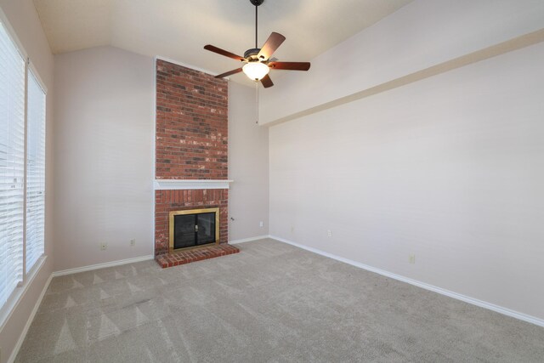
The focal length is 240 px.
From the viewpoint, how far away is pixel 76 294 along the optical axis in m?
2.85

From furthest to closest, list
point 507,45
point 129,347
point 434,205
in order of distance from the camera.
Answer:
point 434,205 → point 507,45 → point 129,347

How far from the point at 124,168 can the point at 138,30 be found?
202cm

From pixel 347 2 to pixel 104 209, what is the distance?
4.35 meters

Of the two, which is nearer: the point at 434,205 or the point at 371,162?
the point at 434,205

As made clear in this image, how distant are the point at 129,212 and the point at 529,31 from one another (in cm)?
524

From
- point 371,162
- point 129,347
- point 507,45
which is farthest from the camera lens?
point 371,162

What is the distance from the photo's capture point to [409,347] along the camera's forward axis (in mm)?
2002

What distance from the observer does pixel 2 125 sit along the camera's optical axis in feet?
5.63

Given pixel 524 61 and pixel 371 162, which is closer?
pixel 524 61

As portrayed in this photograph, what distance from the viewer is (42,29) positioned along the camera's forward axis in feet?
9.14

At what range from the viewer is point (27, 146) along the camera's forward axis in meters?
2.32

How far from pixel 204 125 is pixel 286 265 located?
117 inches

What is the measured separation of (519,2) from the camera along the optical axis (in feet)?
7.27

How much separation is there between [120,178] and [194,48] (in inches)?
93.2

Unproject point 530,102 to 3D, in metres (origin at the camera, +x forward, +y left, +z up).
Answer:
(2.36, -2.50, 0.76)

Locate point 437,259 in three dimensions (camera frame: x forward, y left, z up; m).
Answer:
(2.97, -2.01, -0.95)

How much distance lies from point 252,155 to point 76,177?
10.2ft

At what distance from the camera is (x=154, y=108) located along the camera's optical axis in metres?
4.15

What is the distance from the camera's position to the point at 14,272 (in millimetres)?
1967

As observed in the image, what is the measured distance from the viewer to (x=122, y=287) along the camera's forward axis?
9.97 feet

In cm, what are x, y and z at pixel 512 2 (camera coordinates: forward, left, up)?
(225, -223, 165)
